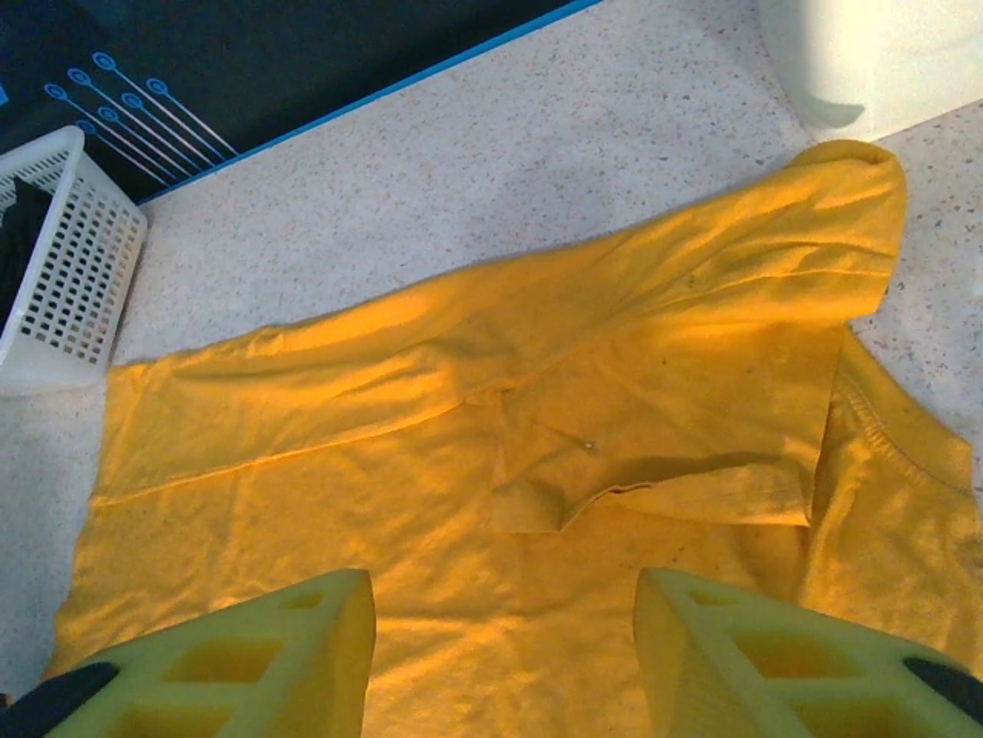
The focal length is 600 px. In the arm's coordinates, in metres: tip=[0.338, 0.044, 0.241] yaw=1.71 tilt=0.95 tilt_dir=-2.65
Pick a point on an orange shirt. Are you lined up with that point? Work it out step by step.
Orange shirt: pixel (507, 463)
Where the gripper would land if it went straight down: (713, 623)
Offset right in the image ≈ -0.103 m
Offset up in the image ≈ 0.088 m
Image right, in the arm's axes = (cos(yaw), sin(yaw)) = (cos(1.71), sin(1.71)) = (-0.139, 0.990)
Image up, in the arm's axes = (-sin(yaw), cos(yaw)) = (-0.990, -0.139)
Move = offset right × image right + offset up × image up = -0.103 × (-0.139, 0.990) + 0.088 × (-0.990, -0.139) = (-0.073, -0.114) m
Target = tip + move = (0.338, 0.044) + (-0.073, -0.114) = (0.265, -0.070) m
Length of the move = √((-0.073)² + (-0.114)²) = 0.135 m
Lined up (within 0.02 m)? 0.135 ≥ 0.02, so no
